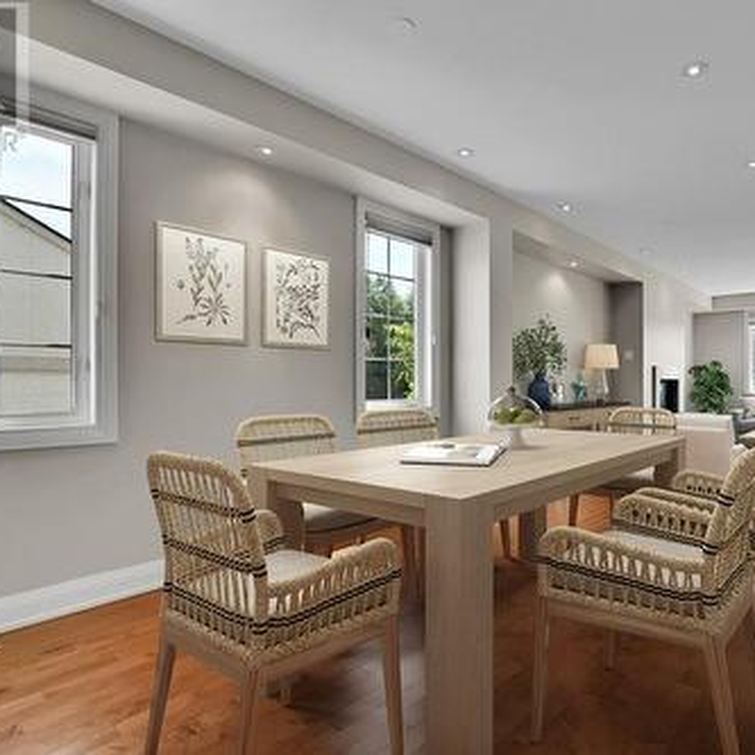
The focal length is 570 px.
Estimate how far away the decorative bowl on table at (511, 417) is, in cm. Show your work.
Endpoints: (531, 399), (500, 441)
True size ≈ 22.1 cm
Size in the image = √((531 − 500)² + (441 − 399)²) = 52 px
Distance = focal length × true size ÷ size in the image = 570 × 22.1 ÷ 52 = 242.2 cm
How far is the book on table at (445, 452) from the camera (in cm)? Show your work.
Endpoints: (404, 452), (500, 455)
True size ≈ 34.5 cm
Size in the image = √((500 − 404)² + (455 − 452)²) = 96 px
Distance = focal length × true size ÷ size in the image = 570 × 34.5 ÷ 96 = 204.8 cm
